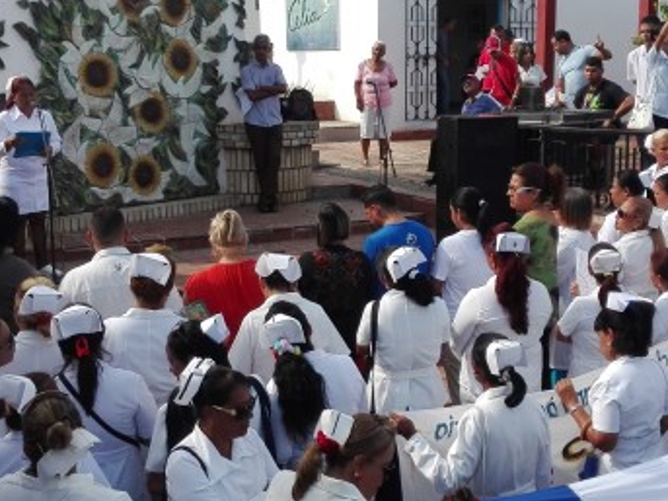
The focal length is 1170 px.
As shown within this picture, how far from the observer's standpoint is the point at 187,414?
4.08 meters

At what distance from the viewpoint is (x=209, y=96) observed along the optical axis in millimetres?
11099

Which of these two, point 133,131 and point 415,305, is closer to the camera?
point 415,305

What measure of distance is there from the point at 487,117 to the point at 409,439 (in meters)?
4.84

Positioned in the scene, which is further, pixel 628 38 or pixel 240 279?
pixel 628 38

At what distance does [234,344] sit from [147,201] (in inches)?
236

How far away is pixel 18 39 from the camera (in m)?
9.70

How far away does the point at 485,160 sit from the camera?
9.01 m

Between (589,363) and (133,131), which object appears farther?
(133,131)

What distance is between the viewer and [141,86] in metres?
10.6

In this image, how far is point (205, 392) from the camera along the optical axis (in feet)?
12.4

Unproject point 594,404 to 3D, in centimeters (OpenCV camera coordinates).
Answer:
(105, 62, 471)

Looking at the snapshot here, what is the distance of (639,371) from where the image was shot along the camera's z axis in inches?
184

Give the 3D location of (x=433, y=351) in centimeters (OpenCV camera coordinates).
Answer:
(44, 45, 525)

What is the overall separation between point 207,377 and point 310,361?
693mm

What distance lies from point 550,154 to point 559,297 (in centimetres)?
315

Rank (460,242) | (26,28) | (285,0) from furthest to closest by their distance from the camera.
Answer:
(285,0)
(26,28)
(460,242)

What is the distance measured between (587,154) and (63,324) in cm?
652

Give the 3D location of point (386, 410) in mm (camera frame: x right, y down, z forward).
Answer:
(237, 719, 5296)

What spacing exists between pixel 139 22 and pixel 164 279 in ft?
20.2

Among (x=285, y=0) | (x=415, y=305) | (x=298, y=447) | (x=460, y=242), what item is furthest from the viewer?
(x=285, y=0)

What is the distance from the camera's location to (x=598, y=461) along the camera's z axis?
4.86m

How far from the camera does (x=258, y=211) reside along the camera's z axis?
11.2m
